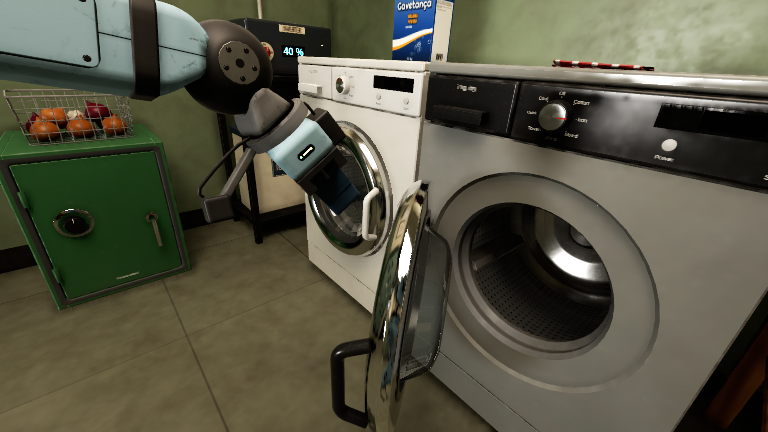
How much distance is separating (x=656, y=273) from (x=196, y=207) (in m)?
1.853

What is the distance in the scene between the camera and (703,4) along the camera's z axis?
78.4 centimetres

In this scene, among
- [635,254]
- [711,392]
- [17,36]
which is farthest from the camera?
[711,392]

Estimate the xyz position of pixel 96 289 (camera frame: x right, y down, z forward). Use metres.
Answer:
(-1.050, 0.268, 1.196)

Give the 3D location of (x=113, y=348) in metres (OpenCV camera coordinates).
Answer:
(-0.836, 0.409, 1.011)

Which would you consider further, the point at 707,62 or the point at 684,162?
the point at 707,62

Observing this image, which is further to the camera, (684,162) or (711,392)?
(711,392)

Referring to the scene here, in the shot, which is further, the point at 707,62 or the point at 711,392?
the point at 711,392

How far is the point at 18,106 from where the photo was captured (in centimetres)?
118.8

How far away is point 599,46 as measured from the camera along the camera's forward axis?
955 mm

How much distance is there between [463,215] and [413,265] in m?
0.333

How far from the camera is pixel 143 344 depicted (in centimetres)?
103.1

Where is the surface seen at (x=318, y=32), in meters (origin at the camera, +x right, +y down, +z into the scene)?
(-0.296, -0.830, 1.481)

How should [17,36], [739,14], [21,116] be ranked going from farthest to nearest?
[21,116]
[739,14]
[17,36]

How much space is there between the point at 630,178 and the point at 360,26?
1.584 metres

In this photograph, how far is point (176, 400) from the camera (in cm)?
87.1

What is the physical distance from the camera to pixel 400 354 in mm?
468

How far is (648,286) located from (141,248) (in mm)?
1525

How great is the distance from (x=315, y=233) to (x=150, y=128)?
2.938 ft

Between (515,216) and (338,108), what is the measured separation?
677mm

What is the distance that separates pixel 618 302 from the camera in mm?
550

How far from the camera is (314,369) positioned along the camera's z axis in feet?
3.217

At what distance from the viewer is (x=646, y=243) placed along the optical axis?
0.492 metres
